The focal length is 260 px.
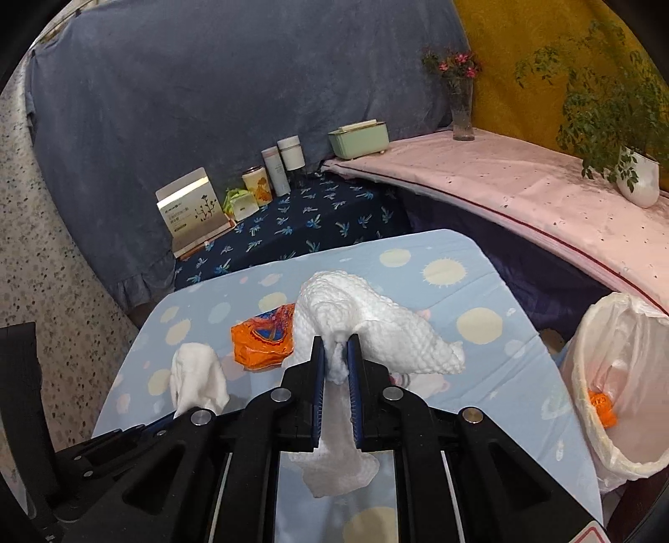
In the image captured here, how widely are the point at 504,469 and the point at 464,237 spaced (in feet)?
1.392

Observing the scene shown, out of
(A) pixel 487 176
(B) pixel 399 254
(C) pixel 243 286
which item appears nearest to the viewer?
(B) pixel 399 254

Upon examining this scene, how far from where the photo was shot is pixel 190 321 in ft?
1.342

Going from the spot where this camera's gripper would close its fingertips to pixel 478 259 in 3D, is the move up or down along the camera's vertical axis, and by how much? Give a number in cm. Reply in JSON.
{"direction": "up", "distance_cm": 6.9}

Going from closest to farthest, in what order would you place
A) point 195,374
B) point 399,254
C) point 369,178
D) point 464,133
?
point 195,374
point 399,254
point 369,178
point 464,133

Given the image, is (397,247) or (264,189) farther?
(264,189)

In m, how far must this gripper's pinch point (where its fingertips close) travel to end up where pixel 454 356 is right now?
0.067

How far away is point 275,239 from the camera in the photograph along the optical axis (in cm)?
64.2

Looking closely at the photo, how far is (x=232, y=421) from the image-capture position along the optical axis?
6.8 cm

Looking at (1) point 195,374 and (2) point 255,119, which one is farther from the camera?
(2) point 255,119

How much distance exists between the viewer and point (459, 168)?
581 millimetres

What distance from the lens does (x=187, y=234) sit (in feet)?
2.514

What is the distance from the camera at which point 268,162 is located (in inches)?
33.86

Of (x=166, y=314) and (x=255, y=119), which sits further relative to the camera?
(x=255, y=119)

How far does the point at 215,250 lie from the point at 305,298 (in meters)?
0.645

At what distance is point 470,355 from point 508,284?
0.499 metres

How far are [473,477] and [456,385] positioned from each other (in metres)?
0.199

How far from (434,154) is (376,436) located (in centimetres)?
86.2

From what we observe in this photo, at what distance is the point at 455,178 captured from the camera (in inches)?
19.28

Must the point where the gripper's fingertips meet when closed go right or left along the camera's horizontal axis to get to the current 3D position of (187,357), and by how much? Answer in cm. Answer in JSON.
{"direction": "left", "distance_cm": 12.5}

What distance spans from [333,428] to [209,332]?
320 millimetres

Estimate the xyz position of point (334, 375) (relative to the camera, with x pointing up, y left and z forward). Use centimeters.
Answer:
(-4.7, 0.1, 12.3)

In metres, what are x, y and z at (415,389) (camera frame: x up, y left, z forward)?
(-0.105, -0.077, 0.227)

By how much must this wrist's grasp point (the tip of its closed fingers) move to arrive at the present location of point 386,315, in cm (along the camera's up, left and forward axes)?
(1.9, -2.5, 0.4)

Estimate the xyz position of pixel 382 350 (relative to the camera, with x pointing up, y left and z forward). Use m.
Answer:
(-0.035, -0.024, 0.126)

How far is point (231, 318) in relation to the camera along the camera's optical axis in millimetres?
382

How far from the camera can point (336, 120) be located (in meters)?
0.878
